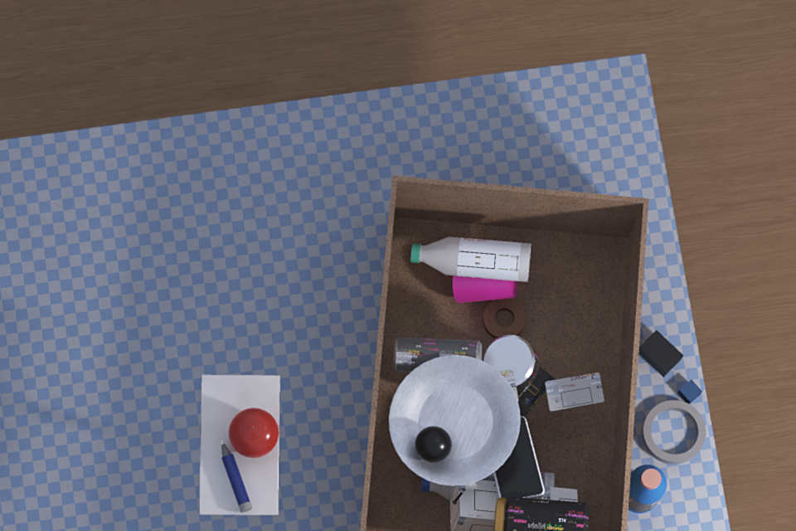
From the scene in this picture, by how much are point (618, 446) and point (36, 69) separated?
59.91 inches

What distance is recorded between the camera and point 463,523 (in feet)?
13.398

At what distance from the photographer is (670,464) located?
425.6 cm

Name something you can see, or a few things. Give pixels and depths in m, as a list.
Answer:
- ball (433, 444): 4.043 m
- marker (235, 479): 4.002 m

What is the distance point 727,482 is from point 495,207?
38.09 inches

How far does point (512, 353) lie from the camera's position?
414.1 centimetres

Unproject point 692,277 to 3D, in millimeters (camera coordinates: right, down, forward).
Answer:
(556, 23, 5018)

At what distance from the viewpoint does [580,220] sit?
426.2cm

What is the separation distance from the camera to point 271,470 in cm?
402.6

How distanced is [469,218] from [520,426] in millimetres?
374

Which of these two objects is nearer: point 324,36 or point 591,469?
point 591,469

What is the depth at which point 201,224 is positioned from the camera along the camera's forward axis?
433.4cm

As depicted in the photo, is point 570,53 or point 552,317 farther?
point 570,53

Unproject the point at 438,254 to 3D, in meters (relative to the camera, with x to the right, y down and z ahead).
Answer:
(0.063, -0.018, 4.200)

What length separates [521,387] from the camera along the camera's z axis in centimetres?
414.2

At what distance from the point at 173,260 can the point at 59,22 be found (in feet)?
3.139

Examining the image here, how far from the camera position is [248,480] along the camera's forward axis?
158.33 inches

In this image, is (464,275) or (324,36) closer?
(464,275)
